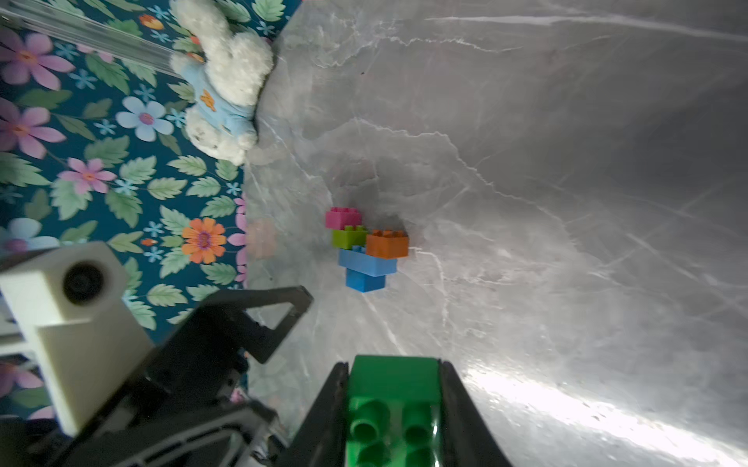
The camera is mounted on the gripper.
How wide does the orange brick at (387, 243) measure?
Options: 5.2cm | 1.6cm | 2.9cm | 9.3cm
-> 2.9cm
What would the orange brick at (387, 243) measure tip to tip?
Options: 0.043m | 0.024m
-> 0.043m
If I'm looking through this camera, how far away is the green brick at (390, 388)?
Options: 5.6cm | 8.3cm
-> 8.3cm
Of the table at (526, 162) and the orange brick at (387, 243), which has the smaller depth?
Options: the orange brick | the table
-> the table
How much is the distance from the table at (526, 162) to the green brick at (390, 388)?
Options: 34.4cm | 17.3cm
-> 17.3cm
